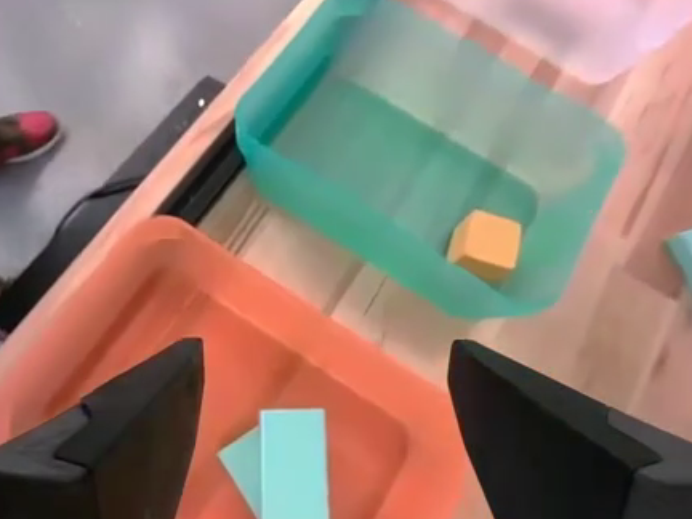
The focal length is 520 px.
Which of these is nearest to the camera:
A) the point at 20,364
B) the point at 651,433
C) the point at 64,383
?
the point at 651,433

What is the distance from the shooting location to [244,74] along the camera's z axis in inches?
13.76

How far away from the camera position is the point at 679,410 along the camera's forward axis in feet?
1.06

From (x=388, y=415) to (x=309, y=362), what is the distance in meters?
0.05

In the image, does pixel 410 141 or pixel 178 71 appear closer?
pixel 410 141

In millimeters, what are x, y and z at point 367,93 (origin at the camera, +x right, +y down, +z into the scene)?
(14, -112, 359)

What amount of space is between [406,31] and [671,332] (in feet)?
0.81

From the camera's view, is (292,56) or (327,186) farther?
(292,56)

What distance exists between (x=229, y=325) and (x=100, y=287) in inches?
3.11

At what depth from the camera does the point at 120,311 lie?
10.87 inches

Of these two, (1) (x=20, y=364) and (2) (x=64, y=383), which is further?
(2) (x=64, y=383)

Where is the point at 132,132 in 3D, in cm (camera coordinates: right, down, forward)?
(-53.9, -32.1, 126.4)

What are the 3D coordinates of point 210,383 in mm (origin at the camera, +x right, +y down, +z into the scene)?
(-74, 68, 276)

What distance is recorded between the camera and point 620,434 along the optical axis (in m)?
0.07

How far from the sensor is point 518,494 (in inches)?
3.32

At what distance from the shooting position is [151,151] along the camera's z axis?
1.25 m

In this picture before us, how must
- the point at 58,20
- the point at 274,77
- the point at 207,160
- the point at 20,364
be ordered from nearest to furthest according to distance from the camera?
the point at 20,364 < the point at 274,77 < the point at 207,160 < the point at 58,20

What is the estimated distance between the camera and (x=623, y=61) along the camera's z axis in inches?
14.68

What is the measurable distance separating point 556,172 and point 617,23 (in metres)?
0.10

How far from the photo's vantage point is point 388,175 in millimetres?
341

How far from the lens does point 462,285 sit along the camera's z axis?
272mm

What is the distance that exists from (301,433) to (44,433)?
7.13 inches

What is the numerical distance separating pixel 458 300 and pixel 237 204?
0.464ft
